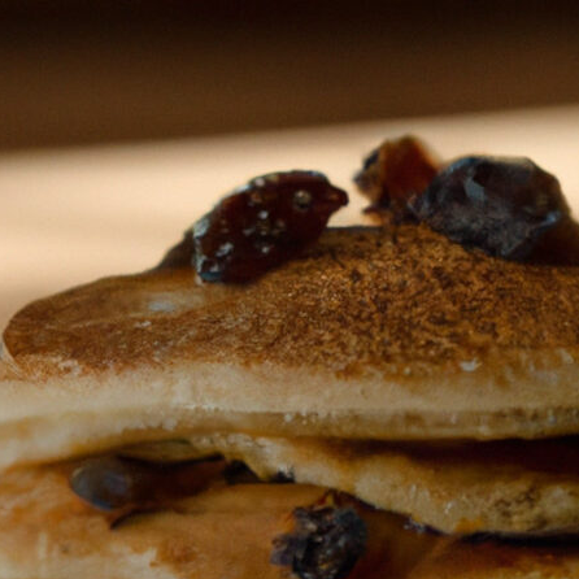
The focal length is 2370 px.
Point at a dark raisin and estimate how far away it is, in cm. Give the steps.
Pixel: (497, 208)
Endpoints: (413, 197), (574, 223)
Size in the image = sqrt((574 - 413)^2 + (223 - 197)^2) = 163 px
True size ≈ 1.9 cm
Depth = focal length * true size / size in the image = 2370 * 1.9 / 163 = 27.6 cm
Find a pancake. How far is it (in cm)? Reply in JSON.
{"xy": [387, 349], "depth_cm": 25.4}
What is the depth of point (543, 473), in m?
0.254
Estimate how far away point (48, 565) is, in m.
0.273
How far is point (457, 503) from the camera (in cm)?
25.4
